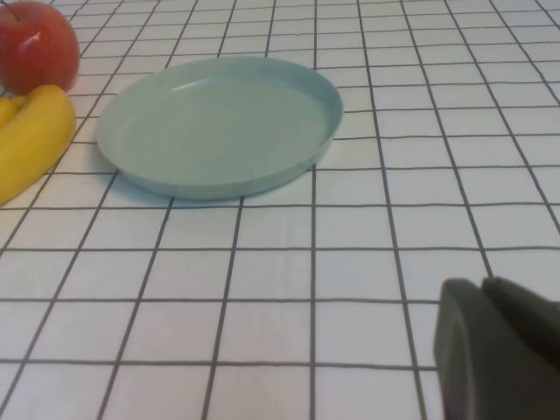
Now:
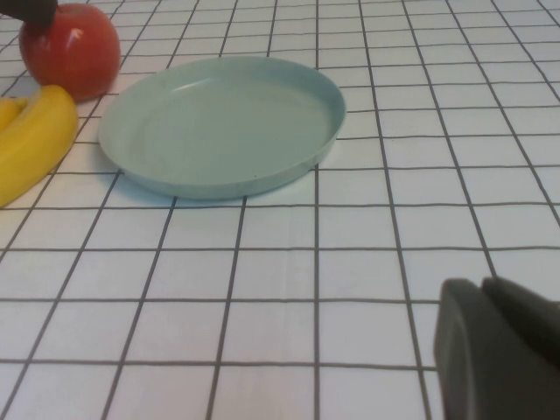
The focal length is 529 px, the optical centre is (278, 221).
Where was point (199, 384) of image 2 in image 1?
[195, 384]
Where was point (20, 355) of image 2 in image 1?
[16, 355]
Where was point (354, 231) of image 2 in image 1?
[351, 231]
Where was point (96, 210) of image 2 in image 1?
[93, 210]
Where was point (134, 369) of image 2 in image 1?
[130, 369]
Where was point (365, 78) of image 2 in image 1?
[363, 78]
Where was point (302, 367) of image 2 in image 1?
[298, 367]
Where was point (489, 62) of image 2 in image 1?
[487, 62]
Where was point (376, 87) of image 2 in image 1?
[374, 87]
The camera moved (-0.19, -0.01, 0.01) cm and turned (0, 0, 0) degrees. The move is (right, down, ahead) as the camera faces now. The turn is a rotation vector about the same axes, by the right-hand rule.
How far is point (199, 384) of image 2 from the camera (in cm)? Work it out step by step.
In image 1: (195, 384)
Lens distortion: small
Without the rotation = (195, 384) rotated by (0, 0, 0) degrees = (195, 384)
Shift in x = 195 - 199 = -4 px, too small to triangulate
Depth by eye ≈ 25.1 cm
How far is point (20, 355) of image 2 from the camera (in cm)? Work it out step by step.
In image 1: (16, 355)
Lens distortion: small
Without the rotation = (16, 355) rotated by (0, 0, 0) degrees = (16, 355)
Shift in x = 16 - 20 = -4 px, too small to triangulate
Depth by eye ≈ 26.9 cm
